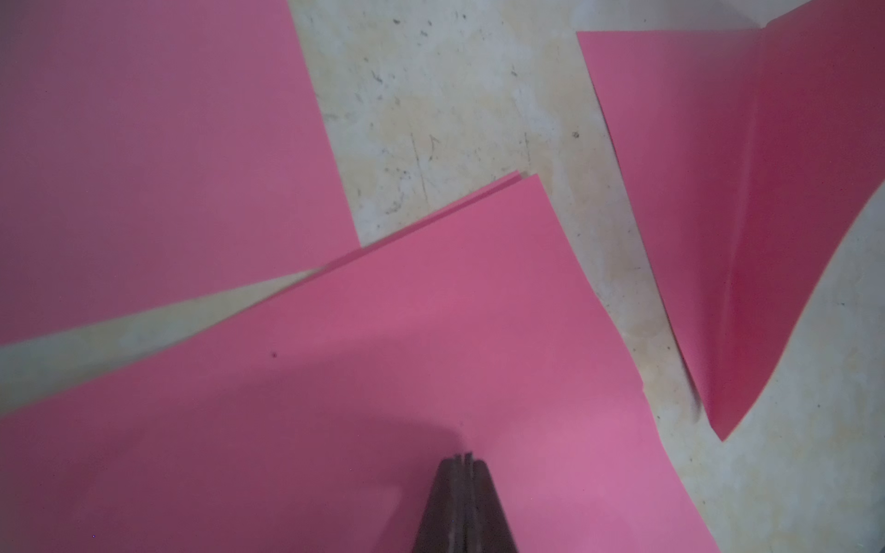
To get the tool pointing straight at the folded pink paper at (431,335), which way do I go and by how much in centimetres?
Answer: 0.5 left, 3.5 up
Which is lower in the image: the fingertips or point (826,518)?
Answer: point (826,518)
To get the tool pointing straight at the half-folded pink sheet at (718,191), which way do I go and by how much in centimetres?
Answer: 14.1 right, 5.7 up
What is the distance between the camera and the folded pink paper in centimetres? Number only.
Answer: 9.1
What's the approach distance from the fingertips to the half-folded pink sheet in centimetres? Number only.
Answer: 10.4
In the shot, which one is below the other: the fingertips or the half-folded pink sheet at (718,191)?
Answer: the fingertips
